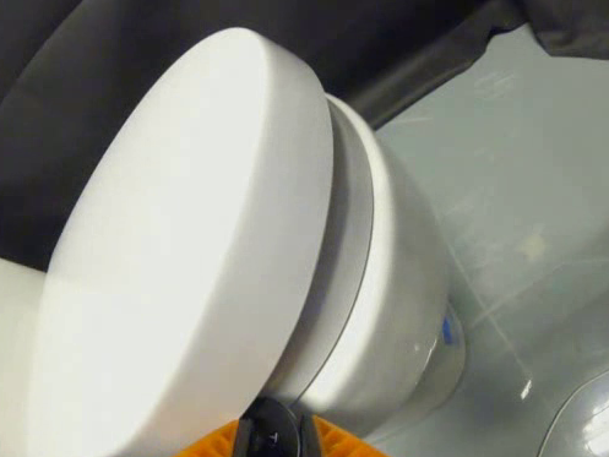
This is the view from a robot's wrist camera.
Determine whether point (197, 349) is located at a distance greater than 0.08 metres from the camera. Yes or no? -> yes
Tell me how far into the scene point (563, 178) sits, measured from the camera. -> It's 0.513 metres away.
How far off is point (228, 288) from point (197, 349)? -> I'd say 0.025 metres.
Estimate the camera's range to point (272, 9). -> It's about 0.581 metres away.
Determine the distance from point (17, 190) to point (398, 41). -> I'd say 0.813 metres.
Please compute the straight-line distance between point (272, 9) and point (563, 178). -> 0.550 metres
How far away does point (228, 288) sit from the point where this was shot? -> 0.118 metres or so.
